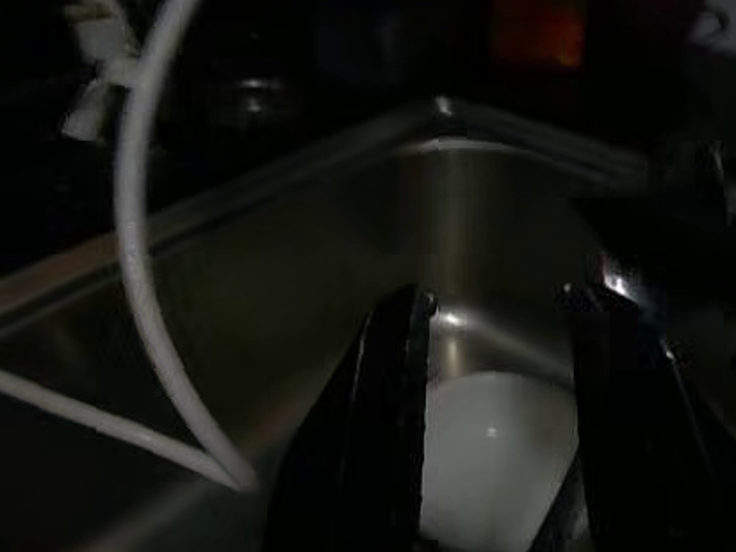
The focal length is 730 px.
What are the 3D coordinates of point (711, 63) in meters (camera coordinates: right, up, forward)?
(0.316, 0.196, 0.626)

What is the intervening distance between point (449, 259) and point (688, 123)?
0.723 feet

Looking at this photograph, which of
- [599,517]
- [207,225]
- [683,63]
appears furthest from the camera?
[683,63]

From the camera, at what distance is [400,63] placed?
58.3 centimetres

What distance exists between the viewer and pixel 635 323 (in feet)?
0.297

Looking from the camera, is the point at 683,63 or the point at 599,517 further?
the point at 683,63

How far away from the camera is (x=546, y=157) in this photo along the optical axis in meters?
0.543

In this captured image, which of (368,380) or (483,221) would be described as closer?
(368,380)

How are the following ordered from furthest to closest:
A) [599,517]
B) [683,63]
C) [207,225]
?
1. [683,63]
2. [207,225]
3. [599,517]

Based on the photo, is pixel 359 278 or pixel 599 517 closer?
pixel 599 517

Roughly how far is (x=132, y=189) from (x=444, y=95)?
0.333 meters

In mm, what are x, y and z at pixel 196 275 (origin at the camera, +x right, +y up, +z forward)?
(-107, 2, 475)

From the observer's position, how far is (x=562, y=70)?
61.2 cm

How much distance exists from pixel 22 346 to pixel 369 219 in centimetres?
25.1

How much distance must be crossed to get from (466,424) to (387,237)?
157mm

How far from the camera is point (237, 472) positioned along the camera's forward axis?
35.7 centimetres

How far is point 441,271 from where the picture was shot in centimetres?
61.8

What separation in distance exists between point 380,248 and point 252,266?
11.8 centimetres

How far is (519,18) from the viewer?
583mm

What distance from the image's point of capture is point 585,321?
93 mm

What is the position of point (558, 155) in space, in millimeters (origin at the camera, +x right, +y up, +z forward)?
(147, 93, 543)

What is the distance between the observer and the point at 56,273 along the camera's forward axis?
42.6 centimetres

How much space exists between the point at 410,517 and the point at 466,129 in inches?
21.15
